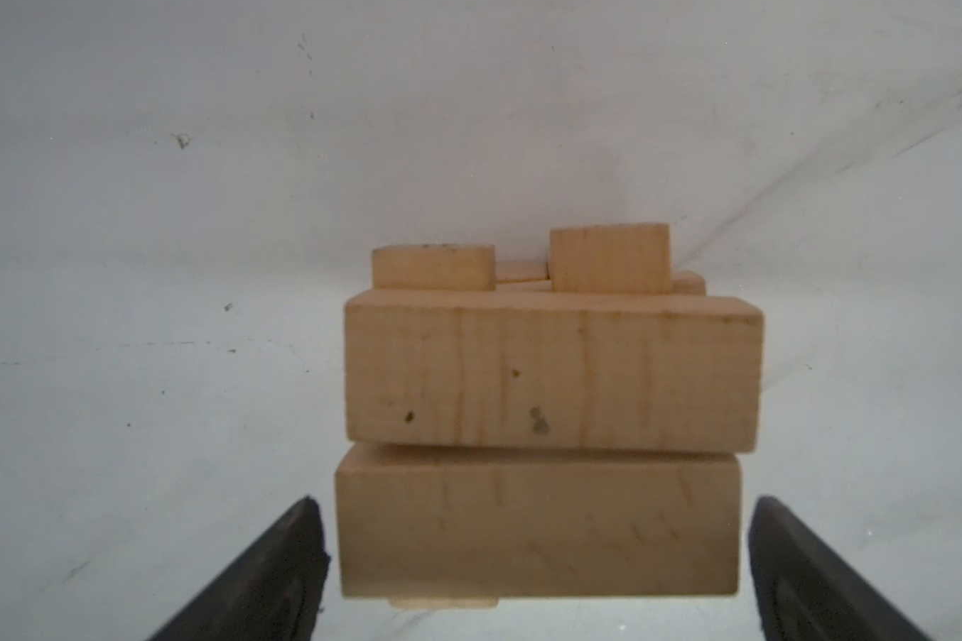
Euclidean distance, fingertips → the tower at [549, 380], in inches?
About 1.3 inches from the tower at [549, 380].
